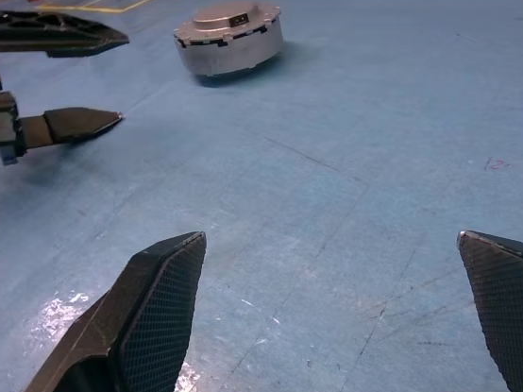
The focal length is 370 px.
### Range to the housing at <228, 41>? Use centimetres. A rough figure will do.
about 30 centimetres

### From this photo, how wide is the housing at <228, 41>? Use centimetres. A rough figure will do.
about 9 centimetres

